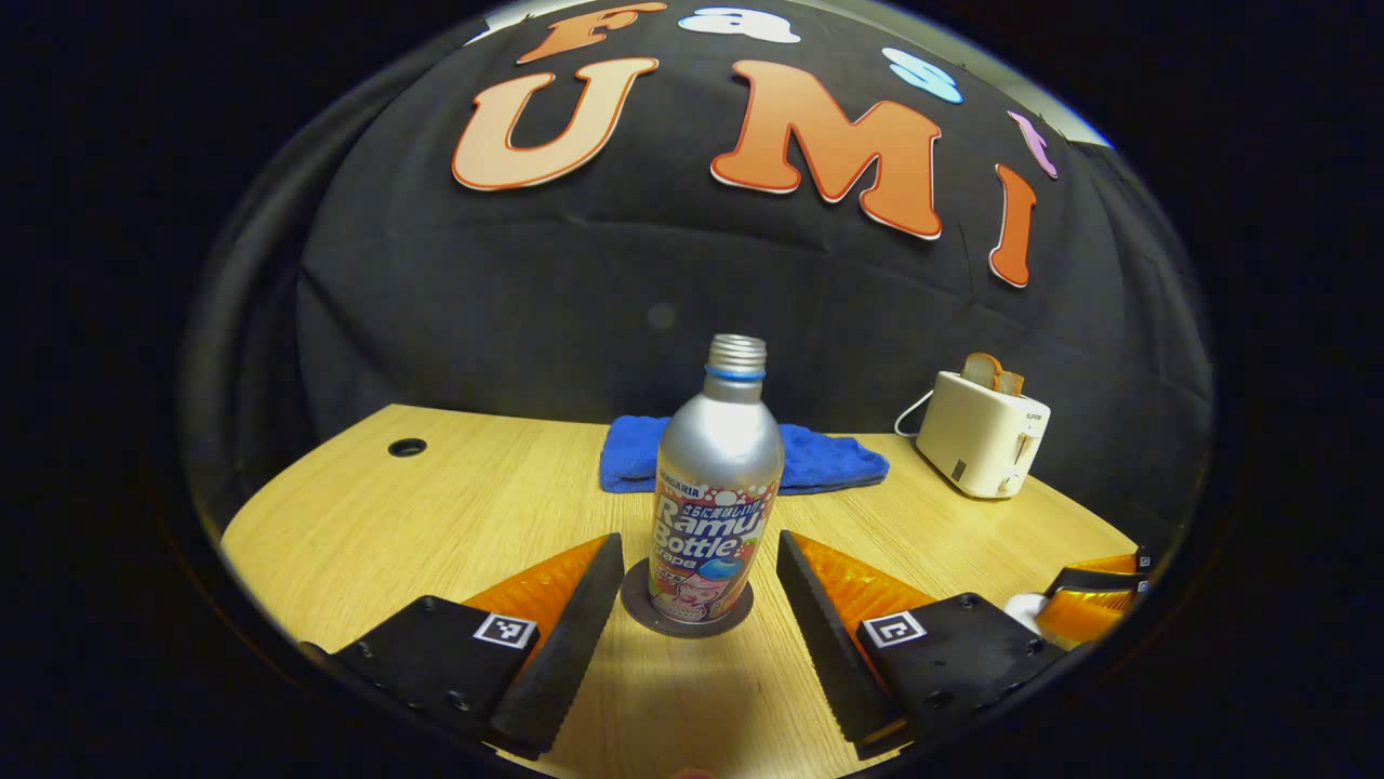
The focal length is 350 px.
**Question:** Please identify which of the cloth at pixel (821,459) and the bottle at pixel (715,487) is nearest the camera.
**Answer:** the bottle

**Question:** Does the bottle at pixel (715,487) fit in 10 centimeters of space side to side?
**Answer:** yes

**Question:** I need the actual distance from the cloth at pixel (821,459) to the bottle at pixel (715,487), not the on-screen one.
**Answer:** 295 millimeters

